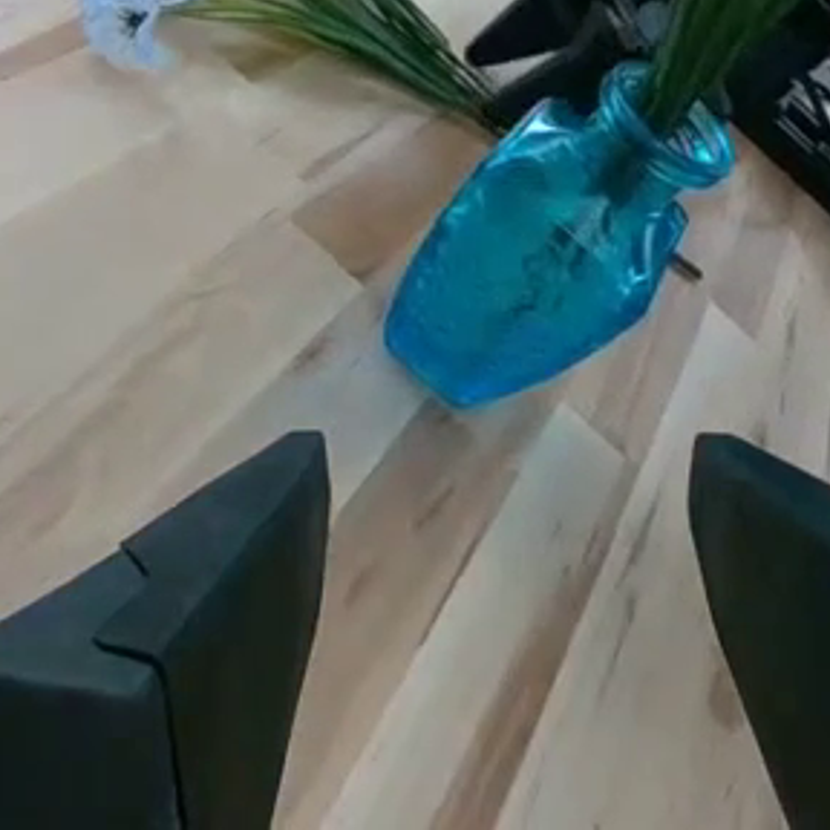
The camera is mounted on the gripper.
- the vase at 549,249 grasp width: 68 mm.
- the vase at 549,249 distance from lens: 284 mm.
